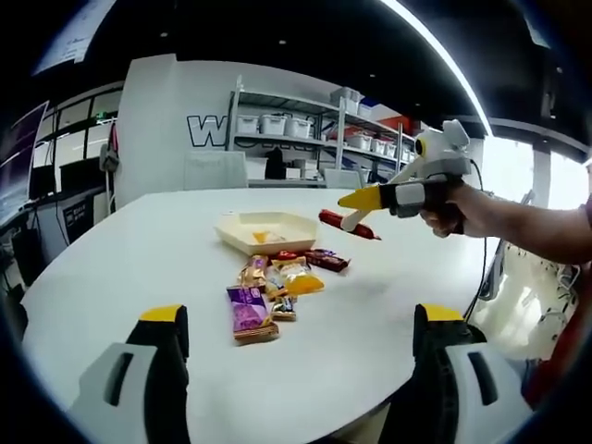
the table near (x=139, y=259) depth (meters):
0.255
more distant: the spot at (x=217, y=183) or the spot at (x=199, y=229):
spot at (x=217, y=183)
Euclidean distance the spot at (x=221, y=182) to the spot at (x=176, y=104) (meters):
1.867
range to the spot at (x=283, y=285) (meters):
0.235
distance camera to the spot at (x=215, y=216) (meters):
0.544
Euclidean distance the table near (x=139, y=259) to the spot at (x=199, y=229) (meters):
0.185
